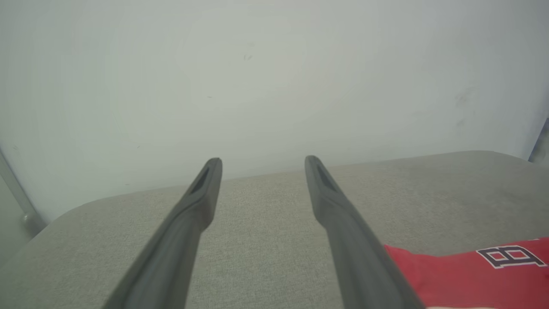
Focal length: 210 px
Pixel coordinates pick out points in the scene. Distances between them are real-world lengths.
distance between point (42, 200) and point (451, 17) = 132.8 cm
dist point (436, 151) to point (258, 250) = 79.8 cm
point (42, 200) z-depth = 58.0 cm
depth to point (451, 17) = 59.8 cm
nearer item, point (275, 297) vs point (396, 111) = point (275, 297)
point (436, 151) range from camera = 76.4 cm
